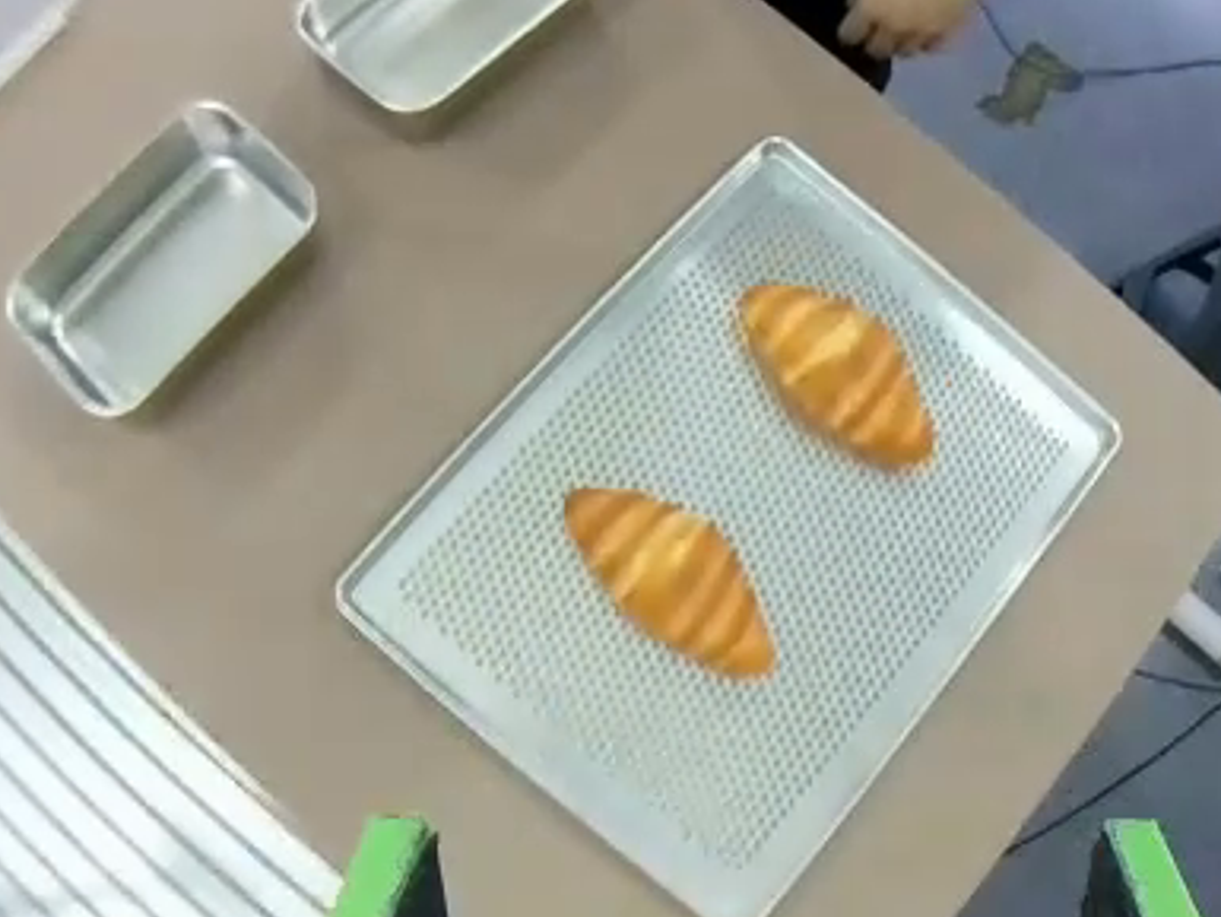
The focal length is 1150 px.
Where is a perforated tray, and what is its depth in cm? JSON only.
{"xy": [705, 775], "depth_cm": 64.4}
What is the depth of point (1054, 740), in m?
0.691
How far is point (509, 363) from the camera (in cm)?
67.1
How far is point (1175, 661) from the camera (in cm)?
166.6
